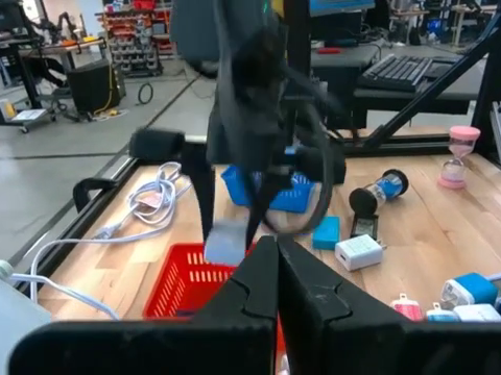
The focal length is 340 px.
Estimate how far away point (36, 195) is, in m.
2.45
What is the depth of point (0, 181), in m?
2.67
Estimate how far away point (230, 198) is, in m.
0.60
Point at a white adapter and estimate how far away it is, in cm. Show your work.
Position in the image: (359, 251)
Edge pixels: (337, 258), (381, 246)
Apparent size = sqrt((381 - 337)^2 + (258 - 246)^2) = 46 px
Real size ≈ 5.6 cm
Depth = focal length * real size / apparent size = 340 * 5.6 / 46 = 41.4 cm
